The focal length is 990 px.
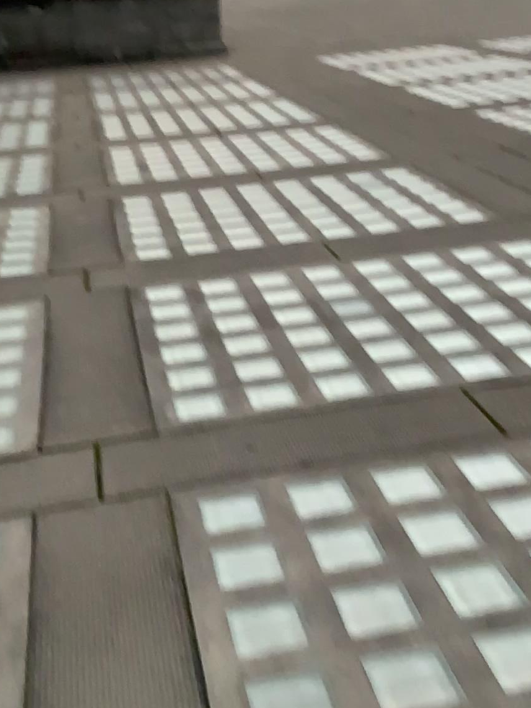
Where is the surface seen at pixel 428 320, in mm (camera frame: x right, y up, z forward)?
(693, 142, 4208)

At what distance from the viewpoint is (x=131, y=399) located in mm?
3766

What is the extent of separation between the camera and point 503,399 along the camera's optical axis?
3510 mm

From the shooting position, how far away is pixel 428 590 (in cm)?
242

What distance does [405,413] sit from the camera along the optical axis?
135 inches

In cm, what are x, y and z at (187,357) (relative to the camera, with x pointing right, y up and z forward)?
(-33, -1, 417)

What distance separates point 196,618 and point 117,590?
29 centimetres

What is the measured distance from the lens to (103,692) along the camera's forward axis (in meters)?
2.27

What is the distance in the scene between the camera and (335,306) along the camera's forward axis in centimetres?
432

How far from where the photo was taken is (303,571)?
259cm

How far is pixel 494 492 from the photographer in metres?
2.95

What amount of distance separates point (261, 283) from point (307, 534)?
196 centimetres

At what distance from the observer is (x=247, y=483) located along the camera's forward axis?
3.10m

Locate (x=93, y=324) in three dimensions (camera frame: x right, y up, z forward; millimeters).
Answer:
(-747, 127, 4349)
